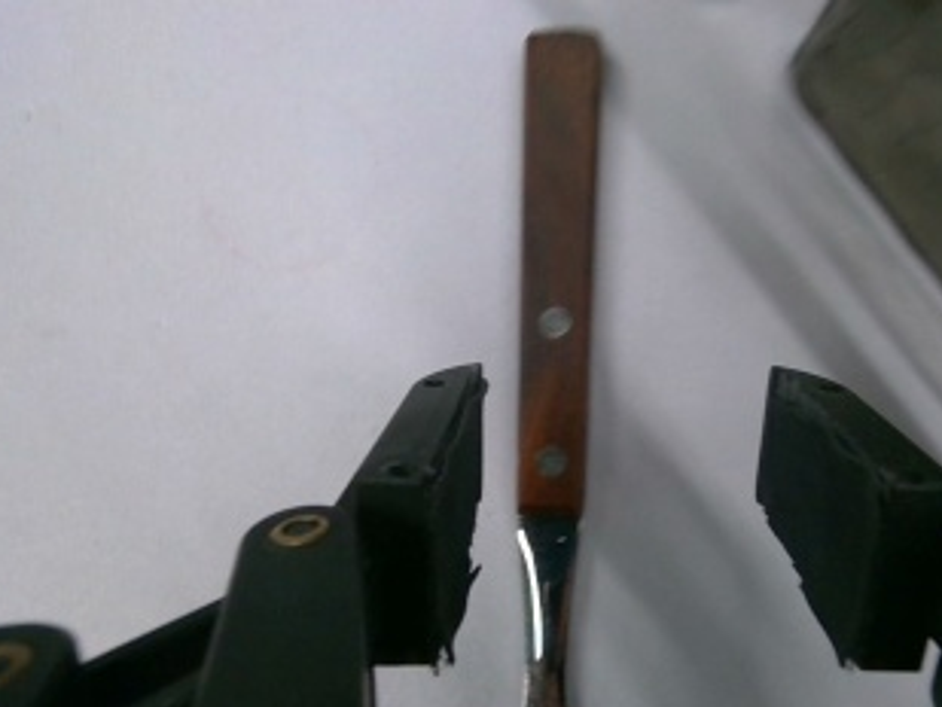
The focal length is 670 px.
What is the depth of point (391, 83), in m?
0.142
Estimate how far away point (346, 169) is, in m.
0.141
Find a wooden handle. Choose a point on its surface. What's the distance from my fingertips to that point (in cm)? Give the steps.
Where the fingertips would meet: pixel (609, 404), depth ≈ 11.2 cm
Wooden handle: pixel (565, 56), depth ≈ 13.2 cm
Forward = object depth - fingertip depth = 13.2 - 11.2 = 2.0 cm
Right of the fingertips ≈ -0.7 cm
Down from the fingertips ≈ -6.8 cm
Distance = √(forward² + right² + down²) = √(2.0² + (-0.7)² + (-6.8)²) = 7.1 cm
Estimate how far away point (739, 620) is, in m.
0.130
